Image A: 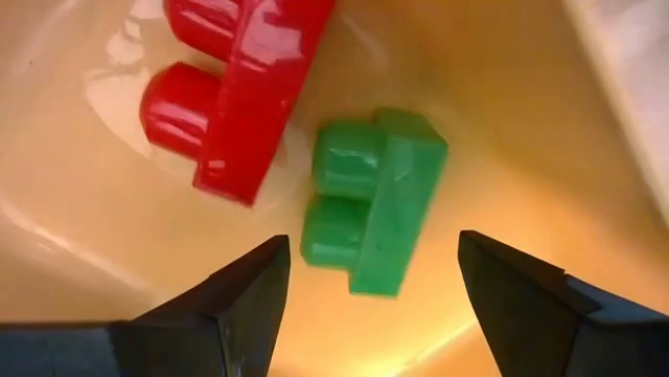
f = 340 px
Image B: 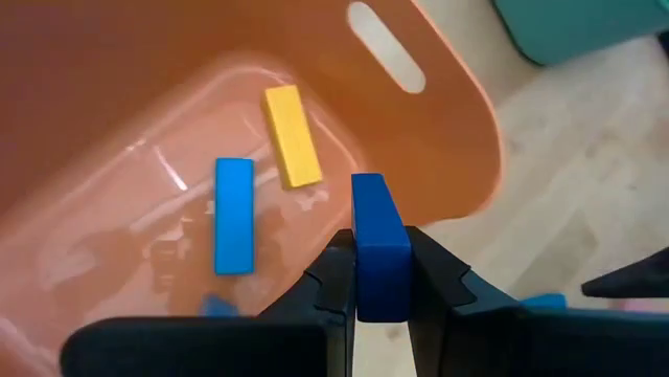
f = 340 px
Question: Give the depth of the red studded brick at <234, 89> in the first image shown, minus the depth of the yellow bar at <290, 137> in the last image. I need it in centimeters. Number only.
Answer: -15

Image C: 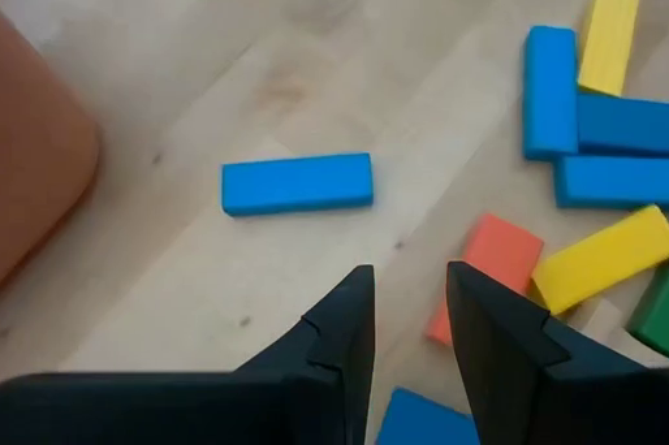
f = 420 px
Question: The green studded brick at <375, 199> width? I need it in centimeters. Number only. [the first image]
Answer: 4

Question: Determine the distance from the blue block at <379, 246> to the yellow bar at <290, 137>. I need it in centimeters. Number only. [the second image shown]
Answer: 17

